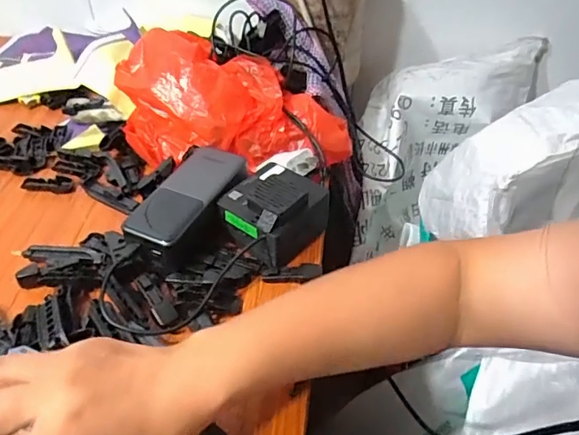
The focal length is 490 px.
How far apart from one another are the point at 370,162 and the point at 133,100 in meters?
0.311

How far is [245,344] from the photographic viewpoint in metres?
0.281

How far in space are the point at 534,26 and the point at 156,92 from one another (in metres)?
0.536

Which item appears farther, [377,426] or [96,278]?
[377,426]

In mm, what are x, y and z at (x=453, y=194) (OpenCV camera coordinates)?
(171, -24, 521)

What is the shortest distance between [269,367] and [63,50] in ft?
1.879

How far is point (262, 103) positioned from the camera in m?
0.513

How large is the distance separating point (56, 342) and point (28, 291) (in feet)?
0.318

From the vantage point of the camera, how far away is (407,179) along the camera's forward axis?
74.0 centimetres

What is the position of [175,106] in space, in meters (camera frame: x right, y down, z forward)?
(-0.115, -0.112, 0.497)

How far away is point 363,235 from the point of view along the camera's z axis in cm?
64.4

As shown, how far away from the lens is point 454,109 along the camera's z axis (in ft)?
2.164

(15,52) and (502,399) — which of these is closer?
(502,399)

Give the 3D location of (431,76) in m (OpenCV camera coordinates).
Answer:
(0.190, -0.188, 0.663)

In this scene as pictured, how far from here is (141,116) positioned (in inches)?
20.78

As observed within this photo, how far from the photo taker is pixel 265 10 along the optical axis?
1.954ft

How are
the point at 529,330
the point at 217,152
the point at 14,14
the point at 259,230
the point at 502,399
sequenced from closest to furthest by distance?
the point at 529,330
the point at 259,230
the point at 217,152
the point at 502,399
the point at 14,14

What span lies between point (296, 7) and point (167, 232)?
0.333 meters

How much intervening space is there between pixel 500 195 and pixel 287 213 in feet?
0.634

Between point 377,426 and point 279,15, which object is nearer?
point 279,15

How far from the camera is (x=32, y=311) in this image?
0.379 metres

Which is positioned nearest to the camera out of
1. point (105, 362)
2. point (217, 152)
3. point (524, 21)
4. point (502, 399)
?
point (105, 362)

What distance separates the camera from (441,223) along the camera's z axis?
0.545 meters
